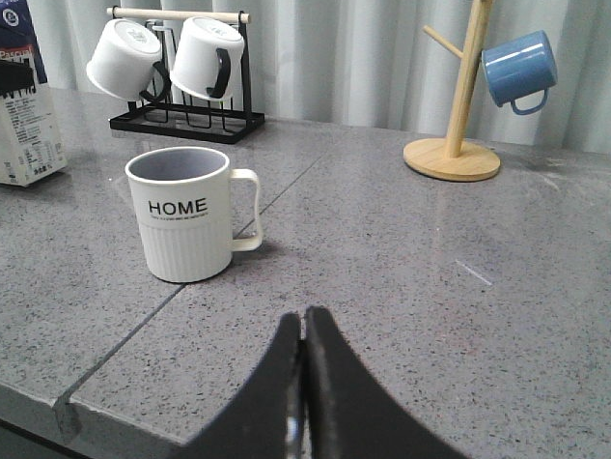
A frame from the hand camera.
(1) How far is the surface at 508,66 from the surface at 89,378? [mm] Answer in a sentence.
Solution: The 3D distance between the surface at 508,66 and the surface at 89,378 comes to 527 millimetres.
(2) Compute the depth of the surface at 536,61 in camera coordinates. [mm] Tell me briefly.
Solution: The surface at 536,61 sits 537 millimetres from the camera.
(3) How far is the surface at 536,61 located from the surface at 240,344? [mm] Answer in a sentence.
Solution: In the real scene, the surface at 536,61 and the surface at 240,344 are separated by 452 millimetres, point to point.
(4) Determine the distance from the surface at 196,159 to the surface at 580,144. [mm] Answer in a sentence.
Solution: The distance of the surface at 196,159 from the surface at 580,144 is about 609 millimetres.
